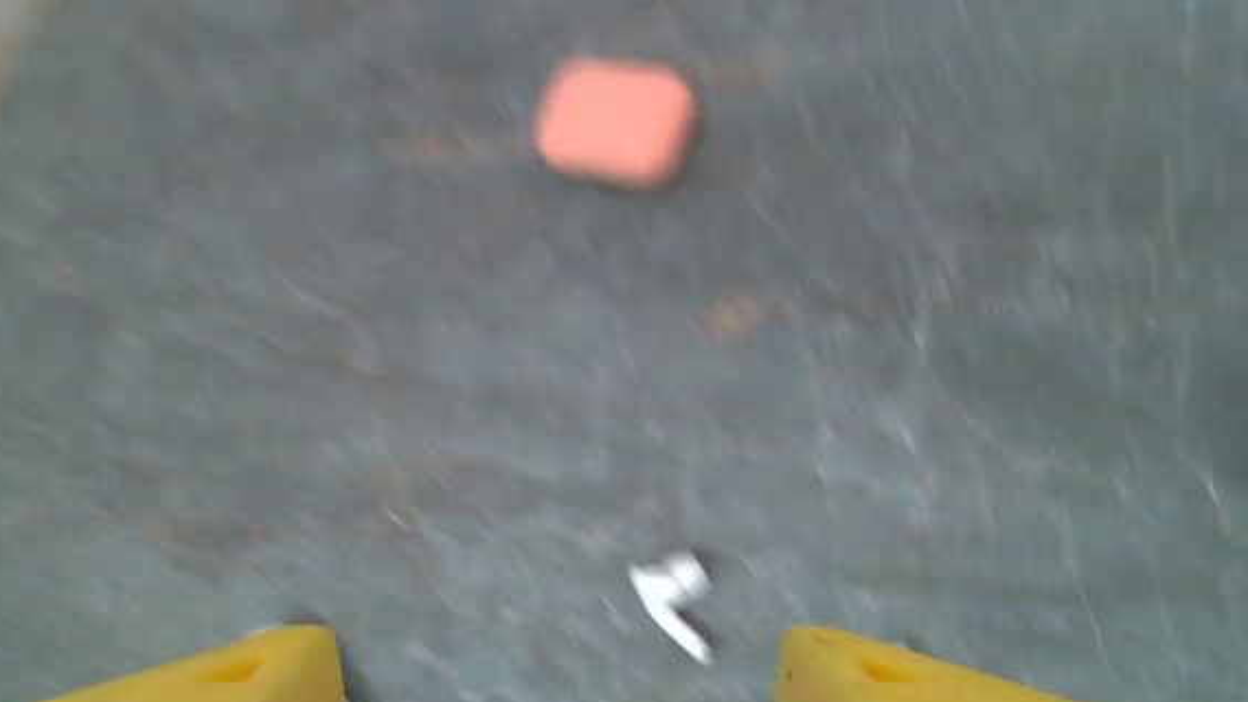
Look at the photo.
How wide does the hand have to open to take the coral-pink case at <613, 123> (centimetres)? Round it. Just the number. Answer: 6
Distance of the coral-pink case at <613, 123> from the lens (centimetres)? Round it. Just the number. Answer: 32
